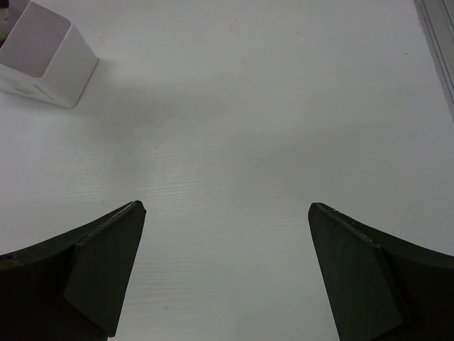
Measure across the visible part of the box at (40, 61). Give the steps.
True span ~ 12.4 cm
Endpoints: (24, 96), (61, 16)
Apparent span = sqrt((61 - 24)**2 + (96 - 16)**2) = 88 px
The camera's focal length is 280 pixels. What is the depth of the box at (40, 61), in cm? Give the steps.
Distance from the camera = focal length * true span / apparent span = 280 * 12.4 / 88 = 39.5 cm
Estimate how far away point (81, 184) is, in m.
0.360
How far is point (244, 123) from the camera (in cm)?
37.0
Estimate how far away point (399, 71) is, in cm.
37.8
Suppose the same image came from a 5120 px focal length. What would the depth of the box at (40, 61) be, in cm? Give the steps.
Distance from the camera = focal length * true span / apparent span = 5120 * 12.4 / 88 = 721.5 cm
